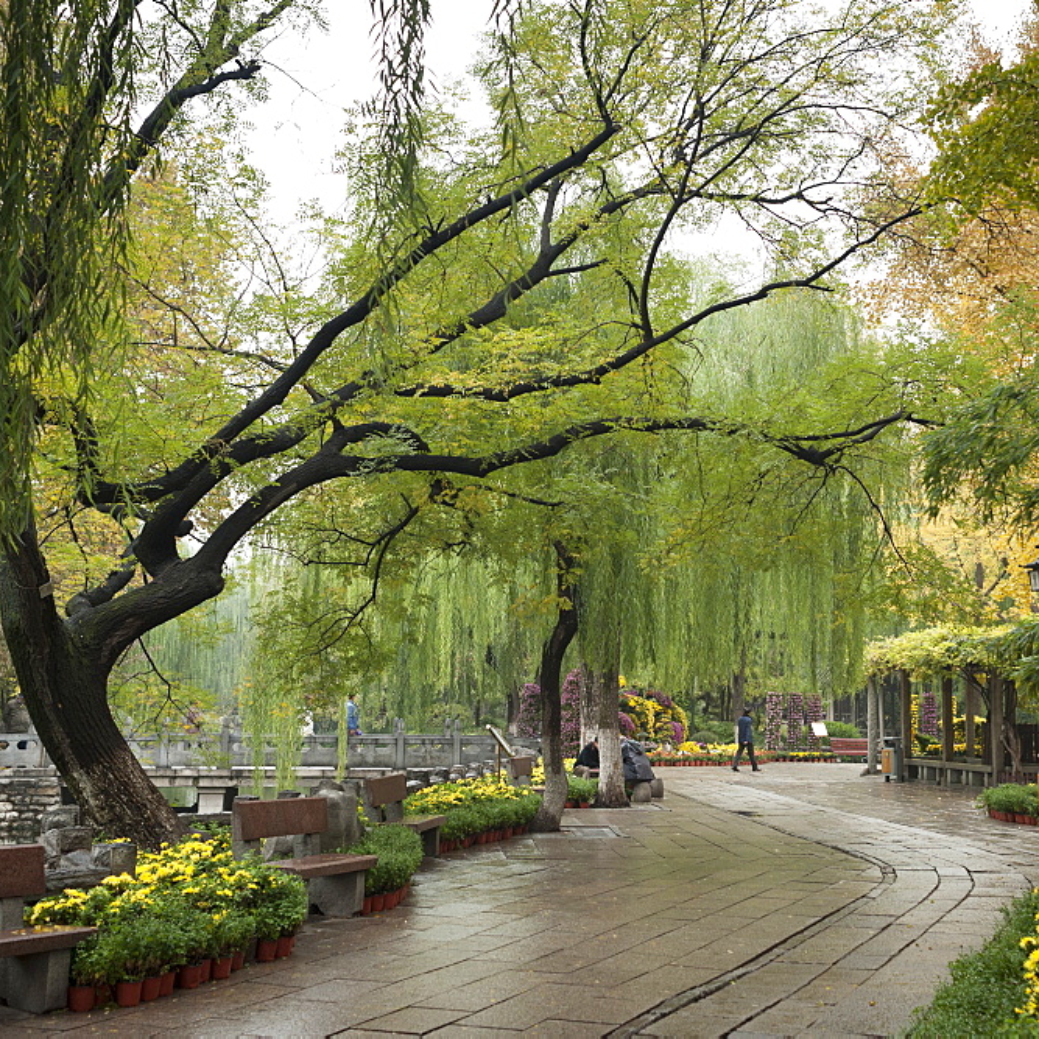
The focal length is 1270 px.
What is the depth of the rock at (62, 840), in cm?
751.2
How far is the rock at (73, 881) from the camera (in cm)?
723.0
